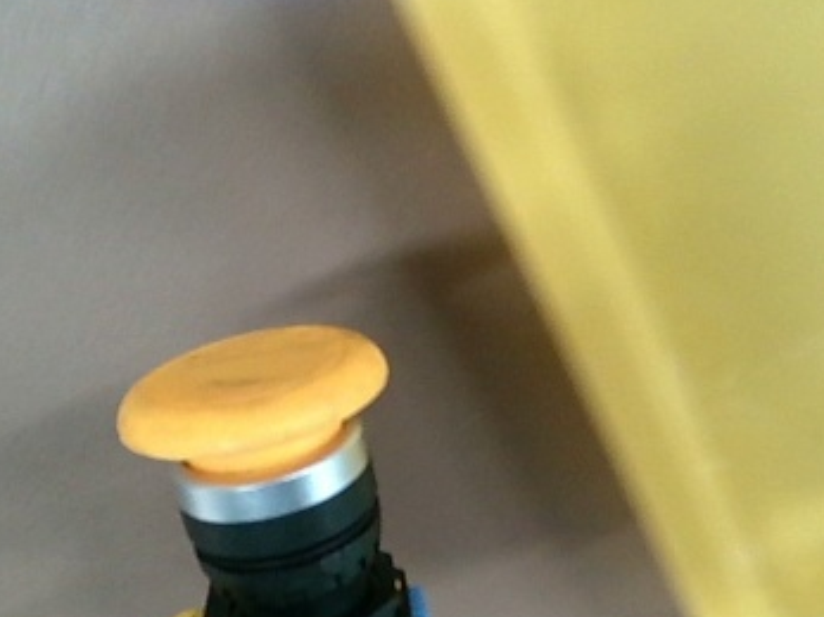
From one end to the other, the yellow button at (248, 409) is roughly 1.5 inches.
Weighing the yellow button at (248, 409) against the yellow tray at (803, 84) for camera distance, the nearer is the yellow button.
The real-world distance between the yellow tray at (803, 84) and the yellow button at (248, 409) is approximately 5.7 inches.
